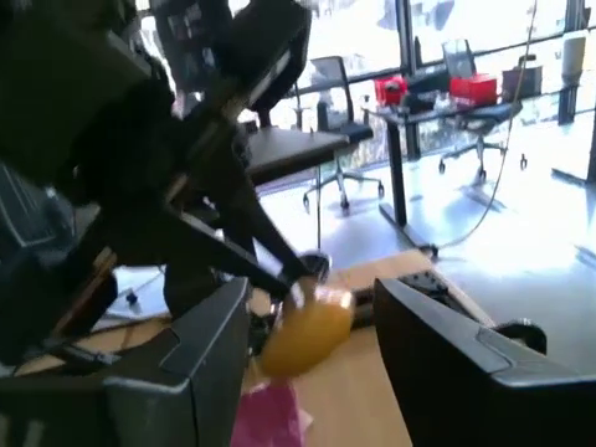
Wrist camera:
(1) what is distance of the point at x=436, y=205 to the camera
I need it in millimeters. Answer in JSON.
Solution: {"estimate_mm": 3301}
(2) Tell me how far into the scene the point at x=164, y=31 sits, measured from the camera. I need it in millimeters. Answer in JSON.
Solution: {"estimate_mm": 1238}
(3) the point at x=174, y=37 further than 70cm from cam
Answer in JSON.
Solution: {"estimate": true}
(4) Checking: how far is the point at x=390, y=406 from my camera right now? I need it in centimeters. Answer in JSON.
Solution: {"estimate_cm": 50.8}
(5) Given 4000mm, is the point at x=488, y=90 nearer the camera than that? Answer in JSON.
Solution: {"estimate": true}
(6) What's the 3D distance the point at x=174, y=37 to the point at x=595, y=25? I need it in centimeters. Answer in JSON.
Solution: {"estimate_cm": 424.9}
